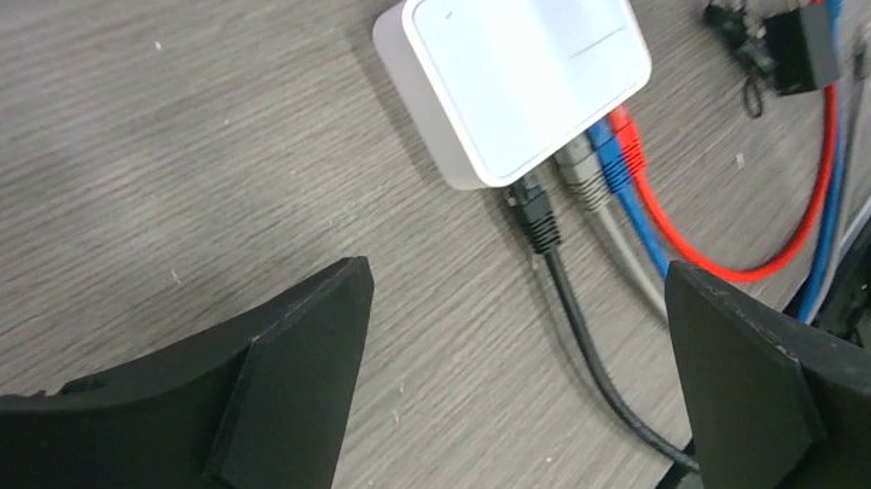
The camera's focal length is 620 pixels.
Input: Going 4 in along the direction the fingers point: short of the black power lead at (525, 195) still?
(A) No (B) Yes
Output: (A)
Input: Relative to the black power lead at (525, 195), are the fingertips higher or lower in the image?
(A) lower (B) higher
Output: (A)
